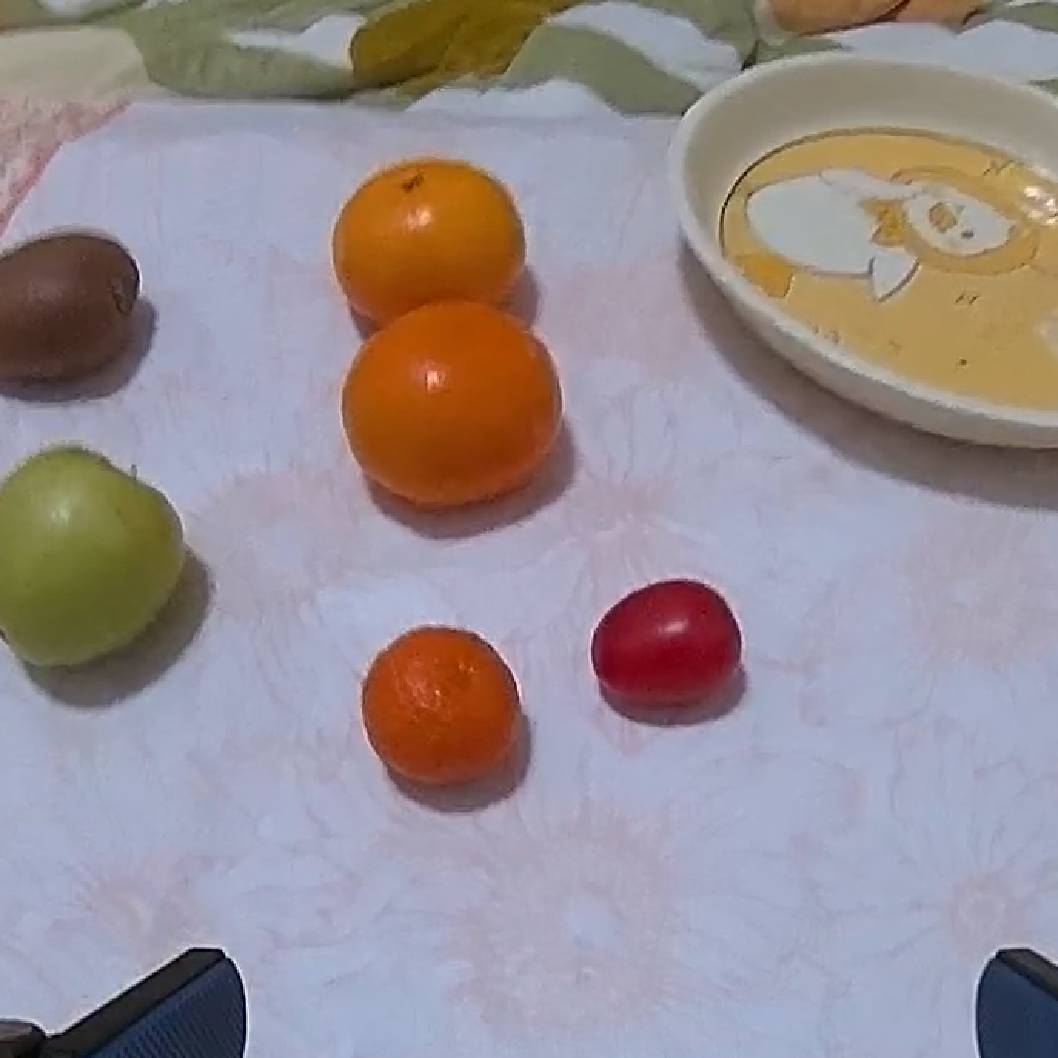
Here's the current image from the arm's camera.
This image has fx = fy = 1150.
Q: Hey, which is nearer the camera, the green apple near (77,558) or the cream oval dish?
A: the green apple
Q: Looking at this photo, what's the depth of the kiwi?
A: 12 in
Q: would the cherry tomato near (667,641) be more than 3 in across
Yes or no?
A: no
